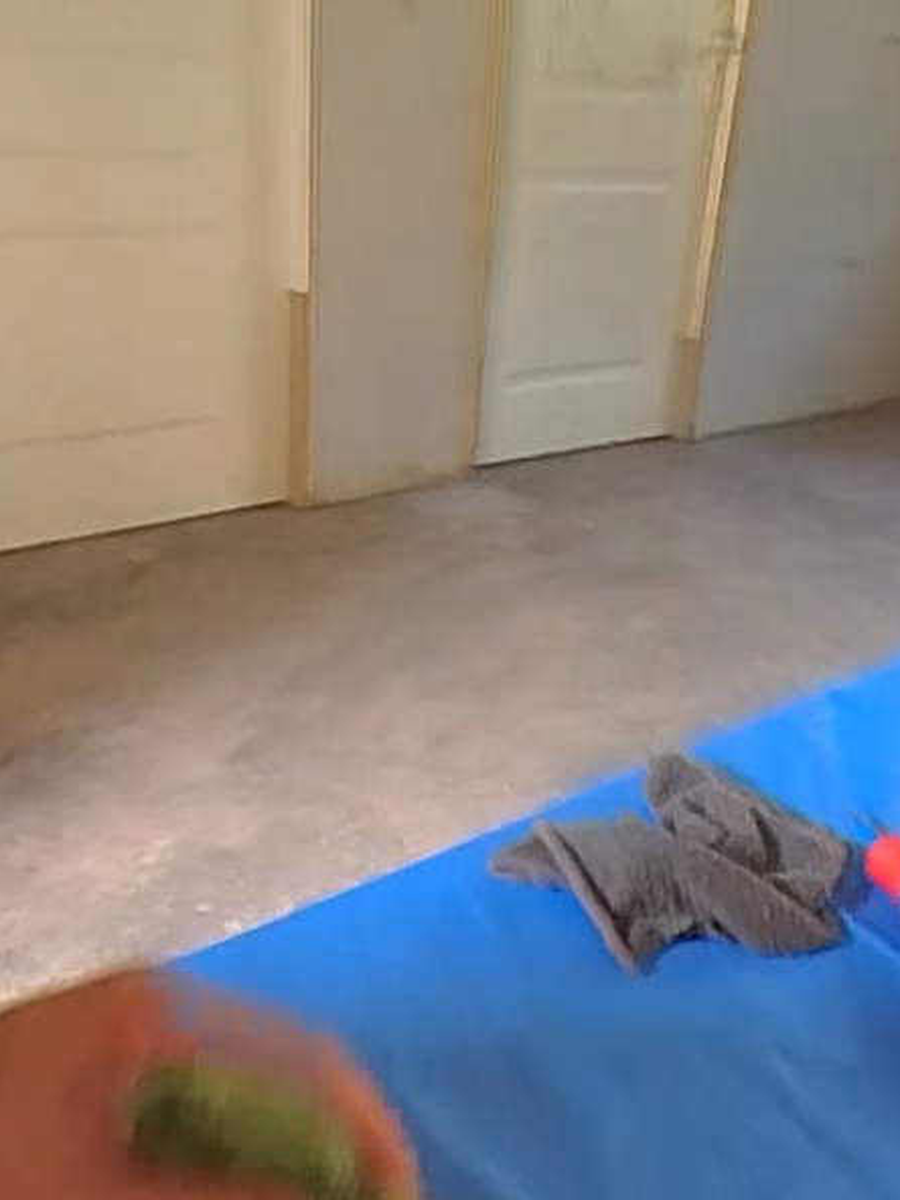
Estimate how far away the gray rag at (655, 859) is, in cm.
56.9
